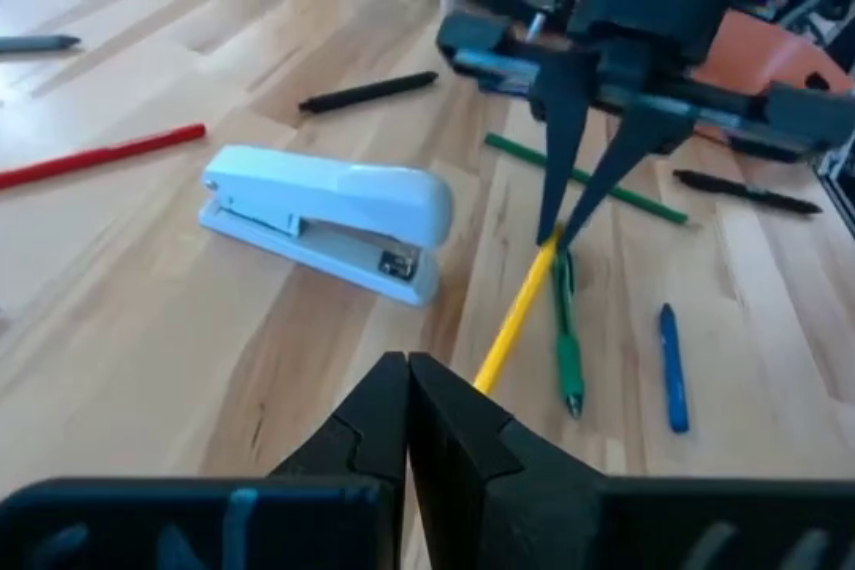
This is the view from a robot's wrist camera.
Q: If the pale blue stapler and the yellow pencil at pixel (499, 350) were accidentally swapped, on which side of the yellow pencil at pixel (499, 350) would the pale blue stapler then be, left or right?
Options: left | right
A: right
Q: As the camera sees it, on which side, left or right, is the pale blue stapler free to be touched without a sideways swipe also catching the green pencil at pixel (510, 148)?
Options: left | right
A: left
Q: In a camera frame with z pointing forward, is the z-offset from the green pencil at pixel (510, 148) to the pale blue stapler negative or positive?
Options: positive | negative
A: negative
